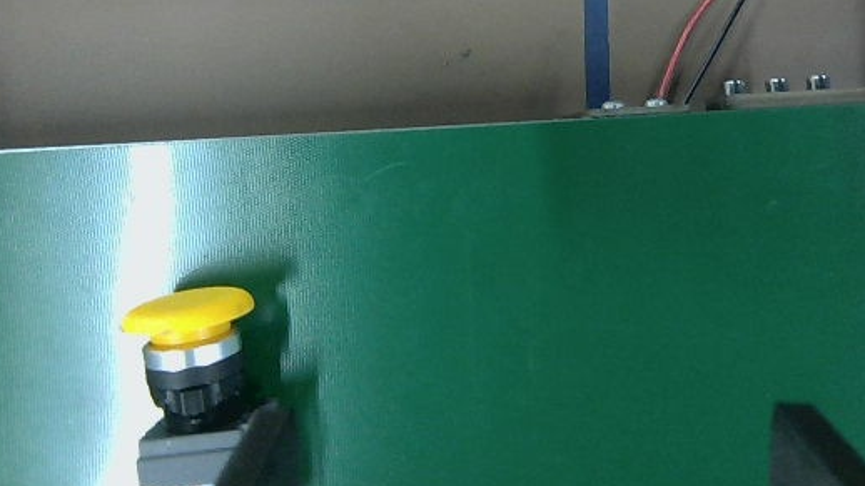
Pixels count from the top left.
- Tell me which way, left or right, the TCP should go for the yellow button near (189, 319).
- The yellow button near (189, 319) lies to the gripper's left.
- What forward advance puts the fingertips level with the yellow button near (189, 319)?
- To be level with the yellow button near (189, 319), the gripper must still advance 0.084 m.
